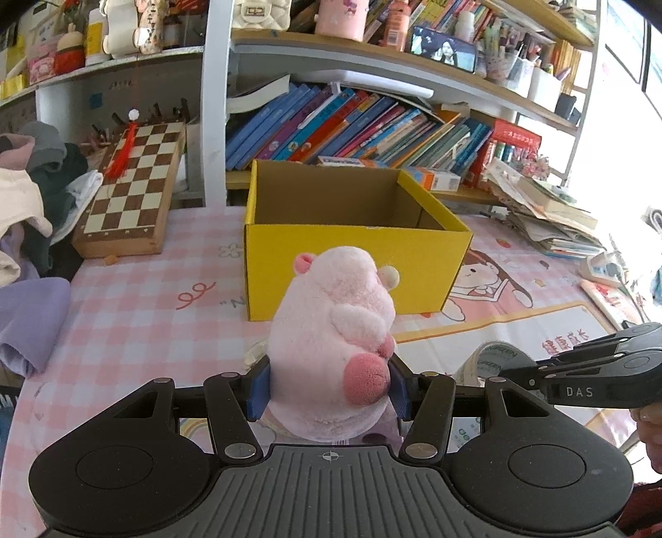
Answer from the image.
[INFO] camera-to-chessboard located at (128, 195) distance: 14.9 in
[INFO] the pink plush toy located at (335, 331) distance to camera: 5.0 in
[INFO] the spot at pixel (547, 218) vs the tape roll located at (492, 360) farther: The spot at pixel (547, 218)
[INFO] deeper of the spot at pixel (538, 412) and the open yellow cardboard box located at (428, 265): The open yellow cardboard box located at (428, 265)
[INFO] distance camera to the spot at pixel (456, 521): 1.5 in
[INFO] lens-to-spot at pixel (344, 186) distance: 18.2 in
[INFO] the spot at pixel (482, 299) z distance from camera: 16.3 in
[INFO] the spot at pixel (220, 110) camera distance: 16.8 in
